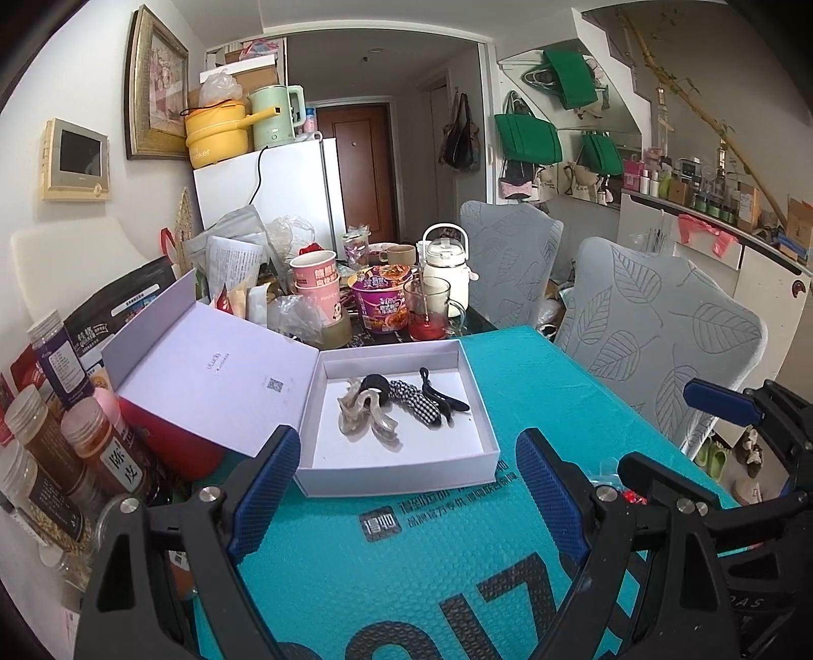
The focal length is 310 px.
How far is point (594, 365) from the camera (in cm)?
54.1
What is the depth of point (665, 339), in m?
0.418
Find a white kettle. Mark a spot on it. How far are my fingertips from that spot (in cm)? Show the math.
Where the fingertips would meet: at (404, 424), depth ≈ 13.1 cm
White kettle: at (444, 255), depth ≈ 58.6 cm
Forward = object depth - fingertip depth = 58.6 - 13.1 = 45.5 cm
Right of the fingertips ≈ 7.8 cm
Down from the fingertips ≈ -20.5 cm
Total distance = √(forward² + right² + down²) = √(45.5² + 7.8² + (-20.5)²) = 50.5 cm
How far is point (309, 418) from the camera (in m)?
0.374
